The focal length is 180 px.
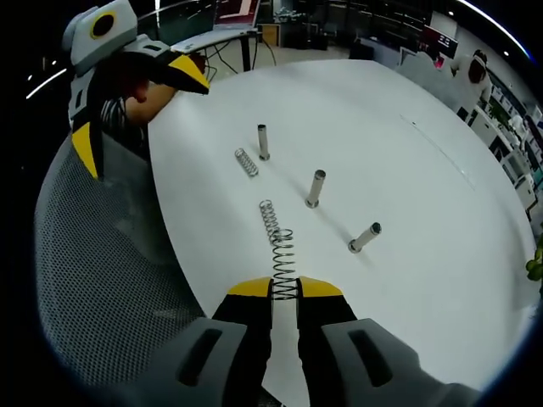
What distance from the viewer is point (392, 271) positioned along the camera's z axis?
17.8 cm

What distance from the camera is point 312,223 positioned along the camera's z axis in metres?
0.22

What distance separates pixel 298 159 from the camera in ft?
0.89

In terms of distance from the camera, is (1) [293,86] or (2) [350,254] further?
(1) [293,86]

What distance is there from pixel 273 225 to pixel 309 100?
0.32 metres

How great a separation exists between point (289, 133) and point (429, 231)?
0.29 meters

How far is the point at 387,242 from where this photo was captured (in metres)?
0.20

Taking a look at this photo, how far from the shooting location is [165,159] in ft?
0.93

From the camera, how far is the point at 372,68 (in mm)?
624

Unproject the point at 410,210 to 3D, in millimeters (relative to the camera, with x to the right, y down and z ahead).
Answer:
(202, 15, 222)

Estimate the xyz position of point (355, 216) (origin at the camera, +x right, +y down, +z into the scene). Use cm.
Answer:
(10.0, 2.0, 21.9)

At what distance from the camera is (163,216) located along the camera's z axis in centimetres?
22.4

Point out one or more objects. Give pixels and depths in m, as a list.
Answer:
- held spring (282,252): 0.198 m

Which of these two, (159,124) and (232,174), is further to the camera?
(159,124)

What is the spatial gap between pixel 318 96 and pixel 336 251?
380mm

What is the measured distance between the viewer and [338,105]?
36.9cm

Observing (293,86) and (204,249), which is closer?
(204,249)

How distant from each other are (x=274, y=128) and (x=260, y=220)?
0.18 m
